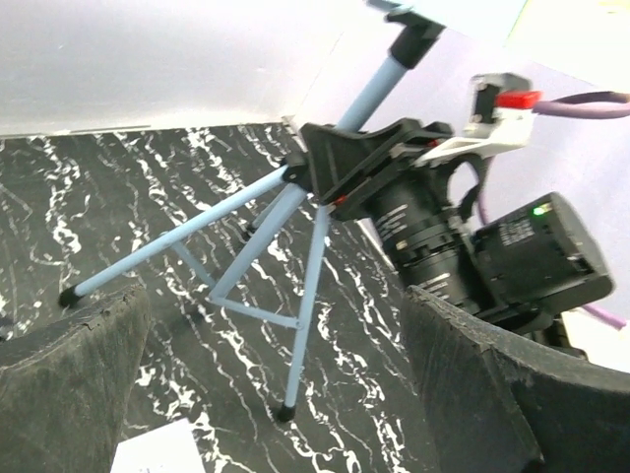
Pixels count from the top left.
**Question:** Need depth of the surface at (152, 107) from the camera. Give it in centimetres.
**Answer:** Approximately 70.8 cm

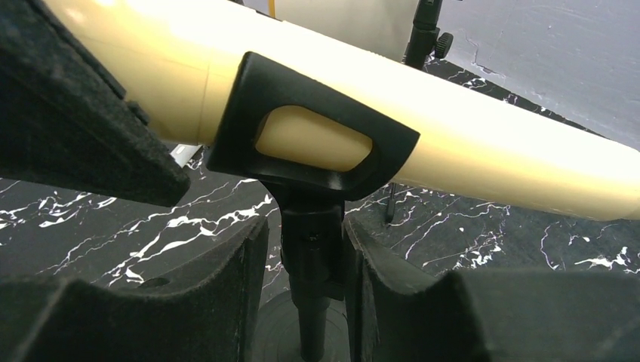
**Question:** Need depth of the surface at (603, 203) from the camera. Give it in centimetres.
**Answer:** Approximately 11.0 cm

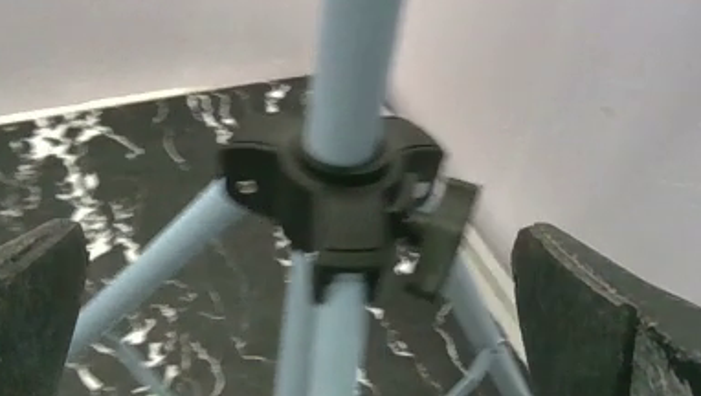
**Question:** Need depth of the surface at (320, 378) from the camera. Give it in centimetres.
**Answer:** Approximately 20.4 cm

